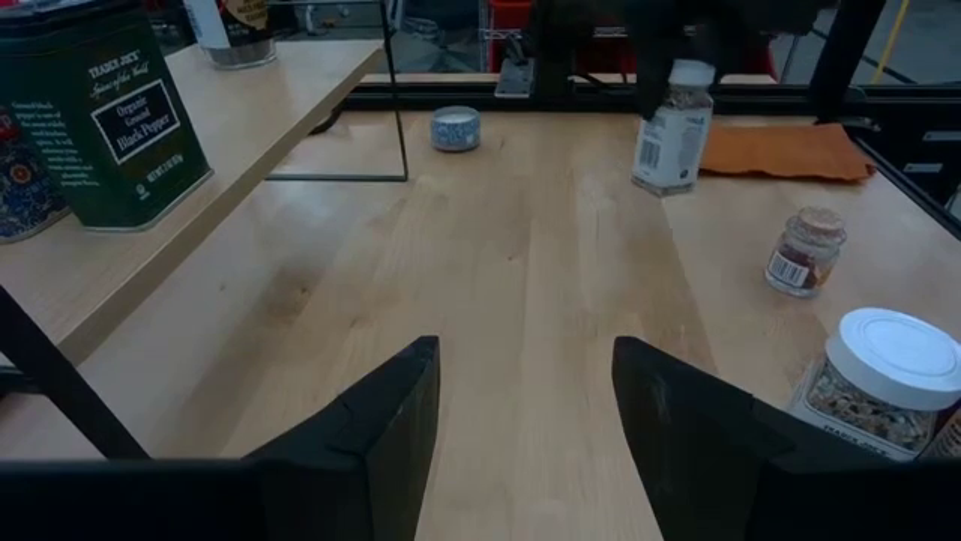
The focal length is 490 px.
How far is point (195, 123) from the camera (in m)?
0.30
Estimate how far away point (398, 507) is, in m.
0.07
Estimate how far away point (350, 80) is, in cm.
38.6
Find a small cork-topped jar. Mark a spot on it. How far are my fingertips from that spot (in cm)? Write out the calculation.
Where the fingertips would meet: at (528, 360), depth ≈ 11.0 cm
Small cork-topped jar: at (801, 251), depth ≈ 36.3 cm
Forward = object depth - fingertip depth = 36.3 - 11.0 = 25.3 cm
Right of the fingertips ≈ 22.9 cm
Down from the fingertips ≈ -3.7 cm
Total distance = √(forward² + right² + down²) = √(25.3² + 22.9² + (-3.7)²) = 34.3 cm
